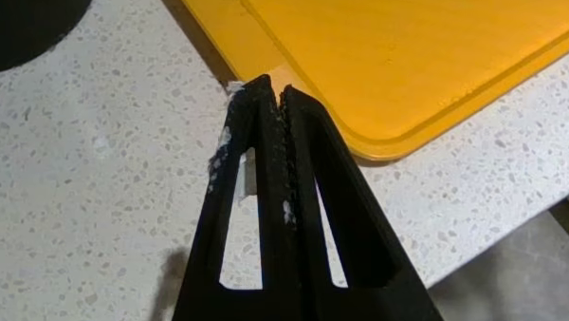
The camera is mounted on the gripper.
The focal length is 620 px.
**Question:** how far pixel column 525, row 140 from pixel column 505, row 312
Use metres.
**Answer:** I get 0.939 m.

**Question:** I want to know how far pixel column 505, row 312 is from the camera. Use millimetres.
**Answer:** Approximately 1193 mm.

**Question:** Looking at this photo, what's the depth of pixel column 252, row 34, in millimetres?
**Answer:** That's 326 mm.

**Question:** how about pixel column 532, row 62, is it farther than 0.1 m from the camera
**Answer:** Yes

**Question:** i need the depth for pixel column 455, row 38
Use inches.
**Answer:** Maybe 14.2 in.

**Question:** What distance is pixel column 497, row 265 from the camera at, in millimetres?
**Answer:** Pixel column 497, row 265 sits about 1229 mm away.

